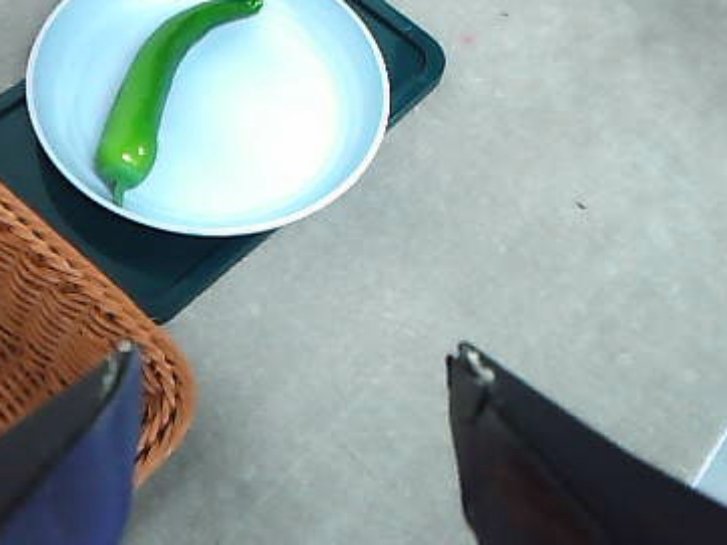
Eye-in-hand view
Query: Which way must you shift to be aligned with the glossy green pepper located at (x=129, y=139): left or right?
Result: Left
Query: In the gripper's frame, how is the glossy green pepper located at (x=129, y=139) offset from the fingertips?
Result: Left: 8.8 cm; down: 6.8 cm; forward: 33.8 cm
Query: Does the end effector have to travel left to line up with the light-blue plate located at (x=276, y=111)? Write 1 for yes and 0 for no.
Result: 1
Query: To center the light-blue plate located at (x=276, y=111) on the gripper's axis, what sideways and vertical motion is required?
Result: Left: 1.3 cm; down: 7.0 cm
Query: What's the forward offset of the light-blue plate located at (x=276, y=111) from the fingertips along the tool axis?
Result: 39.9 cm
